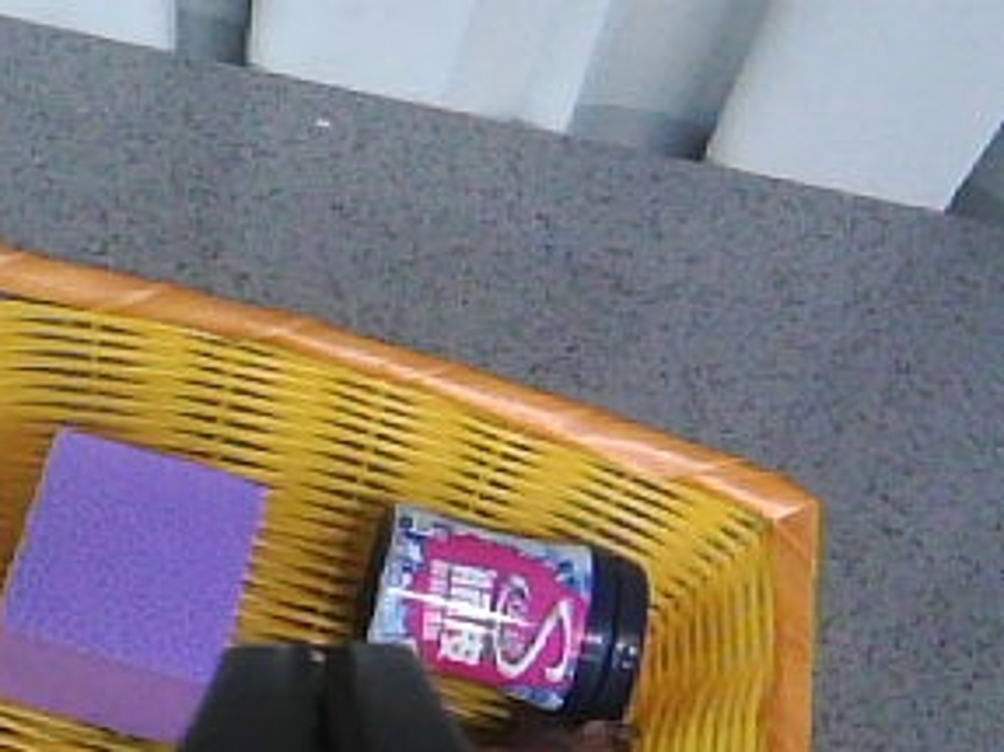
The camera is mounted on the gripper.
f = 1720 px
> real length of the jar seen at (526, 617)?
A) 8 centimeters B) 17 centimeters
A
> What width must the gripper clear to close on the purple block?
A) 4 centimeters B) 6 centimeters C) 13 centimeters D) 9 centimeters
B
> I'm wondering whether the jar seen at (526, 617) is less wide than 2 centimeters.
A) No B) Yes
A
